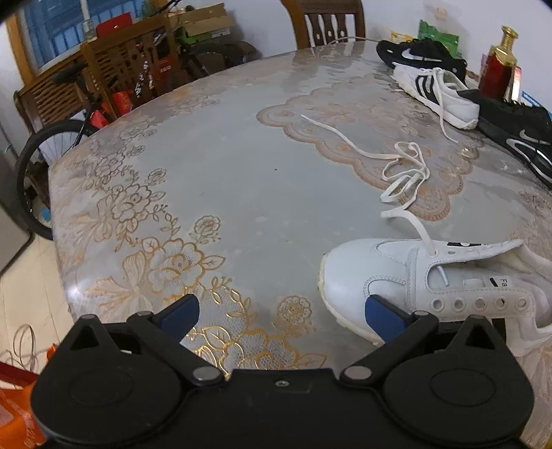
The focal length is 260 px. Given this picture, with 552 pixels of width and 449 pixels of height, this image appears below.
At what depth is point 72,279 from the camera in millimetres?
202

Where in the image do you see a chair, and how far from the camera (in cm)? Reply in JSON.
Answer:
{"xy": [324, 20], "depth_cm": 66.8}

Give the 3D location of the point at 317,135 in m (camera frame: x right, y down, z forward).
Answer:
(0.047, -0.135, 0.323)

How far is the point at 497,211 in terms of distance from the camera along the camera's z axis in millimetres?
246

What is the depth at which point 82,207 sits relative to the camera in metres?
0.263

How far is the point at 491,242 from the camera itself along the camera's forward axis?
0.219 m

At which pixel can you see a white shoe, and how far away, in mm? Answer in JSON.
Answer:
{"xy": [431, 280], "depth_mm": 139}

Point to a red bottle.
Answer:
[498,69]

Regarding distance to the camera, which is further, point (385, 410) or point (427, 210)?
point (427, 210)

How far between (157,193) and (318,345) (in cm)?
23.2

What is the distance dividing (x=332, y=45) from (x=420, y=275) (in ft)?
2.767

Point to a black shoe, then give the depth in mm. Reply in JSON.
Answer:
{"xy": [420, 57], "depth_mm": 444}

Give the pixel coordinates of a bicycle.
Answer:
(45, 148)

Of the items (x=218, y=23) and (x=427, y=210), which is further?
(x=218, y=23)

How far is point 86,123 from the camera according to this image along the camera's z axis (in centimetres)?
92.9

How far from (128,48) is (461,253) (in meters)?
1.259

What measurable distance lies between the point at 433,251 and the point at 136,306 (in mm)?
233

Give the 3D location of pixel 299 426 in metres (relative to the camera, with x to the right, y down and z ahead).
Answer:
(0.003, 0.040, 0.044)

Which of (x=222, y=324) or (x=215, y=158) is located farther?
(x=215, y=158)

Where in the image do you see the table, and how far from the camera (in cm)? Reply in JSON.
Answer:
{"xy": [241, 180], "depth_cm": 27.5}

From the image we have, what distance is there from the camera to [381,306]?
119 mm

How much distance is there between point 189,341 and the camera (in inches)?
6.91

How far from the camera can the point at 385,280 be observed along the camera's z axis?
0.147 m
